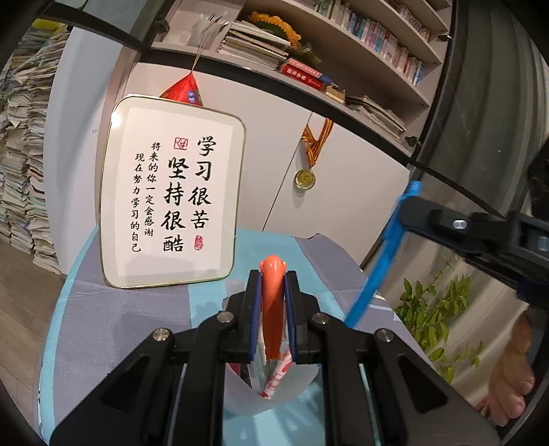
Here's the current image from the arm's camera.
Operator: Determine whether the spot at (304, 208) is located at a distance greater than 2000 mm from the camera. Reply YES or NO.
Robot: NO
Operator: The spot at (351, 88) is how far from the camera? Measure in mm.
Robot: 762 mm
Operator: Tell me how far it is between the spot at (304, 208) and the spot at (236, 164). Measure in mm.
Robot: 433 mm
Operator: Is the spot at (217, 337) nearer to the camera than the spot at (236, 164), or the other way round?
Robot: the spot at (217, 337)
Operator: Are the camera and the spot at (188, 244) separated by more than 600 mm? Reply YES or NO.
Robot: NO
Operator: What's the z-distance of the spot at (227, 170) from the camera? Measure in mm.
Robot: 282 mm
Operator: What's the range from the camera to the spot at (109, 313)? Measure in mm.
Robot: 170 mm
